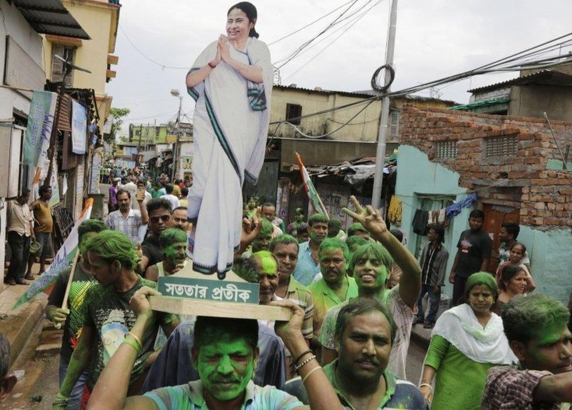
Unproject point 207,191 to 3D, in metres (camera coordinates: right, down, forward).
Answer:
(-0.35, -0.06, 2.63)

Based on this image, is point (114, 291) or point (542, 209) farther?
point (542, 209)

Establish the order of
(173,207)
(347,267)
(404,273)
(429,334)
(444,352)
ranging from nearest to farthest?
(404,273), (444,352), (347,267), (173,207), (429,334)

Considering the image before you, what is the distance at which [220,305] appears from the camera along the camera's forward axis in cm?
208

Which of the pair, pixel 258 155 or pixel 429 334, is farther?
pixel 429 334

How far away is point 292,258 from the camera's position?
15.5ft

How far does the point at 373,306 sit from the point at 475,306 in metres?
1.65

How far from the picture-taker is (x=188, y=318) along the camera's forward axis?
3.17 m

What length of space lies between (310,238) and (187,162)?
1776 centimetres

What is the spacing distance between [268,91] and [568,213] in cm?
789

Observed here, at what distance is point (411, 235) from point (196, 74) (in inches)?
432

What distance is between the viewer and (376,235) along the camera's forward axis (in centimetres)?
304

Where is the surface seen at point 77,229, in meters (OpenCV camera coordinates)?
(-1.56, 0.18, 4.46)

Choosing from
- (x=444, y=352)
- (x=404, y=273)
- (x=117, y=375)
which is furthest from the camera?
(x=444, y=352)

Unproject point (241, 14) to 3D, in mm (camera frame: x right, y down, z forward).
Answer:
(-199, -857, 2680)

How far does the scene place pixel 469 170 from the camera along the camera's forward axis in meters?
11.0

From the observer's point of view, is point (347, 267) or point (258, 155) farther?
point (347, 267)

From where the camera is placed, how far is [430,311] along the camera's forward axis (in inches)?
376

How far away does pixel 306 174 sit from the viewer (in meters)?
6.42

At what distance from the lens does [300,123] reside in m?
28.4

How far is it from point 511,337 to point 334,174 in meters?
14.1

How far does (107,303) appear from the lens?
3.29 m

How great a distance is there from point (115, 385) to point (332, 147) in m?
20.3
